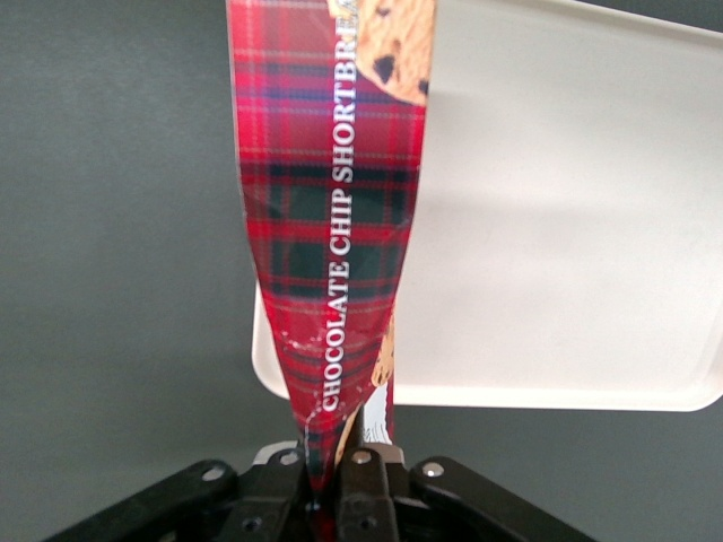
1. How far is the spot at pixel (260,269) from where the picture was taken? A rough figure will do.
10 centimetres
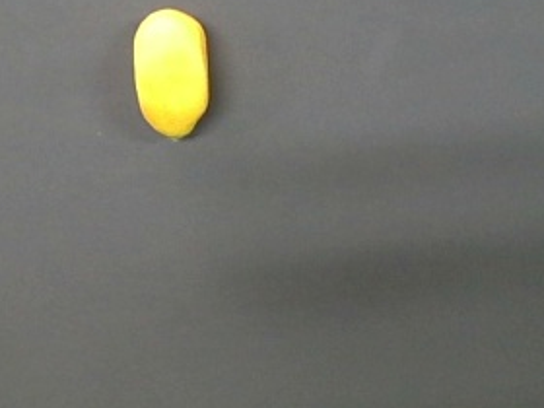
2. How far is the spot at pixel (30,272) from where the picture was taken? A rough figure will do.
56 centimetres
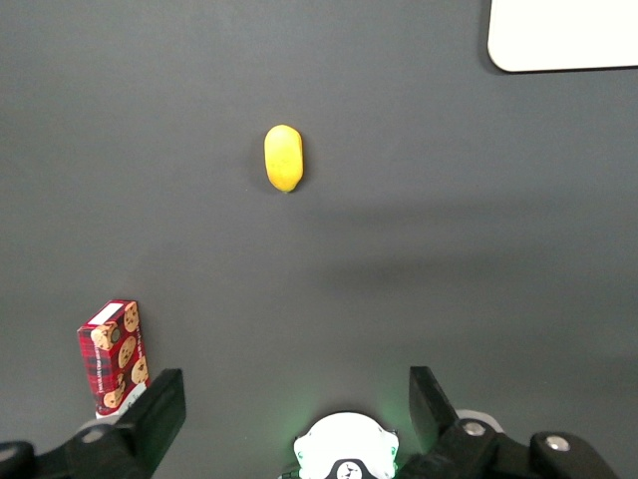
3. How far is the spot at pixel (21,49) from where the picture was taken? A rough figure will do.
47 centimetres
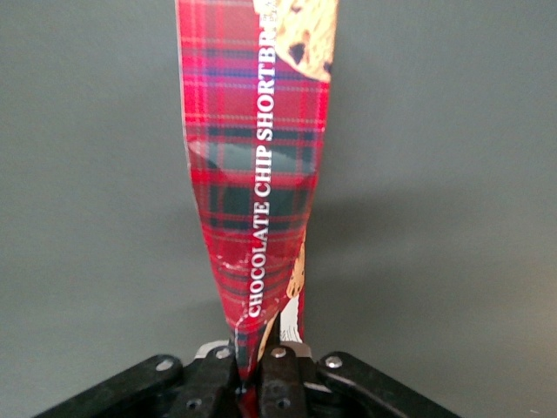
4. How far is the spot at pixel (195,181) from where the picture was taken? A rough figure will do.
9 centimetres
